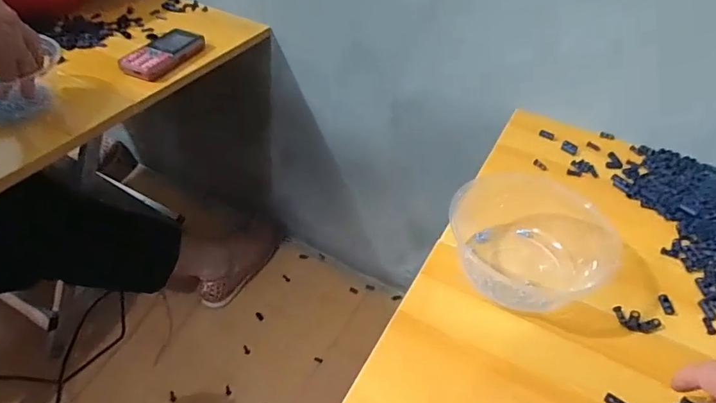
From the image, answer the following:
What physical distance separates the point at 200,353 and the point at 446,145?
0.58m

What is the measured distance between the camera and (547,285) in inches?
17.00

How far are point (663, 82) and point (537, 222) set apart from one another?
0.28m

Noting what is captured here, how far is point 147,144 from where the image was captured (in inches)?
46.87

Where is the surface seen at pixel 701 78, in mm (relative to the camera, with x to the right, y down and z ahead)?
(395, -141, 565)

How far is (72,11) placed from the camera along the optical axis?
2.437 ft

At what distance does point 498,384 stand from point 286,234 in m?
0.78

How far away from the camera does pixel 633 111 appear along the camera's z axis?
2.019ft

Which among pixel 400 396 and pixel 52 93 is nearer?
pixel 400 396

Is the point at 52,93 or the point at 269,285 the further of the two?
the point at 269,285

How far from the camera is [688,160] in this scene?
1.902 feet

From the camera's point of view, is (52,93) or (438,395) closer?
(438,395)

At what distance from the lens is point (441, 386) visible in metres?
0.34

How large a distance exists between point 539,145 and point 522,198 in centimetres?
13.0

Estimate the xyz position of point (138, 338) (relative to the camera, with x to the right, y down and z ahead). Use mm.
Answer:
(-414, 259, 882)

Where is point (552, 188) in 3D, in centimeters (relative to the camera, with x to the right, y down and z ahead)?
(19.6, -1.3, 48.7)

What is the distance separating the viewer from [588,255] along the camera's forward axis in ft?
1.47

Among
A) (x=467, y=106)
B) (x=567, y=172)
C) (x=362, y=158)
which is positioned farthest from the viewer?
(x=362, y=158)

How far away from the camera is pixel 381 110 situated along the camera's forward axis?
0.77 m

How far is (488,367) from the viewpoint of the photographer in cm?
35.8

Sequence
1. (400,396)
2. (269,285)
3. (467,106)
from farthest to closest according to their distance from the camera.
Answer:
(269,285) → (467,106) → (400,396)

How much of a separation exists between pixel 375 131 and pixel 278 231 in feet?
1.31

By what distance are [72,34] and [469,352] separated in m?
0.70
